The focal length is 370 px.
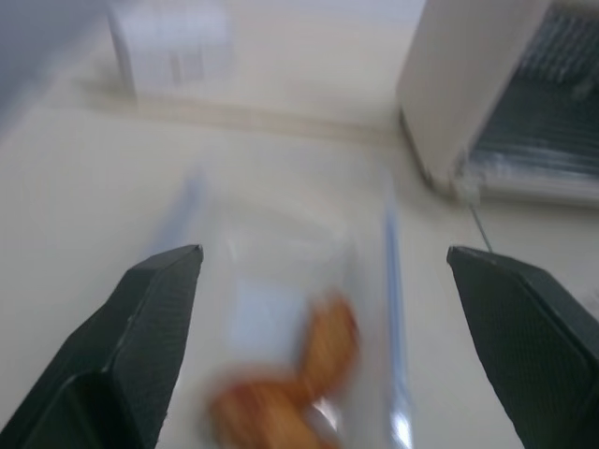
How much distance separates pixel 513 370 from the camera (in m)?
0.073

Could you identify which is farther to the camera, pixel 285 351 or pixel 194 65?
pixel 194 65

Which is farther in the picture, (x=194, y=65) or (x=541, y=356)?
(x=194, y=65)

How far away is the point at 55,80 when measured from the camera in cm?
38.1

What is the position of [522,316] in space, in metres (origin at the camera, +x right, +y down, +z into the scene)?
(0.042, 0.017, 0.069)

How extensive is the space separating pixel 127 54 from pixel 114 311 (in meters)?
0.386

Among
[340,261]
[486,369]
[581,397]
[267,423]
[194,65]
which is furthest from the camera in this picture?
[194,65]

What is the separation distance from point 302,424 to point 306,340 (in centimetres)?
4.7

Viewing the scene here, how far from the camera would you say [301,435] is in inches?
6.82

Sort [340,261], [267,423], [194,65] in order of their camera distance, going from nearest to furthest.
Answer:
[267,423]
[340,261]
[194,65]

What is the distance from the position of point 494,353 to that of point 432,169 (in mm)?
271

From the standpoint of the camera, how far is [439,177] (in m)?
0.321

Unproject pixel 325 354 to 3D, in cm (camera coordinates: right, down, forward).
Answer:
(1.4, 7.0, 20.2)

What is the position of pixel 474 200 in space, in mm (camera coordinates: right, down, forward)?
(152, -22, 321)

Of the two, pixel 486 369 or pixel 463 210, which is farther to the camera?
pixel 463 210

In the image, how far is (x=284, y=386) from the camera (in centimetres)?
18.6

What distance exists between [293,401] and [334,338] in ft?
0.142

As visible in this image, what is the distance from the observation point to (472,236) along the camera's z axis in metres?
0.296

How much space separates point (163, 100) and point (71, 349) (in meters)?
0.366

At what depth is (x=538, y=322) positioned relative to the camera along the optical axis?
2.58 inches

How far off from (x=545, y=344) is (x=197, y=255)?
0.078 meters

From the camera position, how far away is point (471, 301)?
9.0cm

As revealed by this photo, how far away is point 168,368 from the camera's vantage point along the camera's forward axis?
2.96 inches
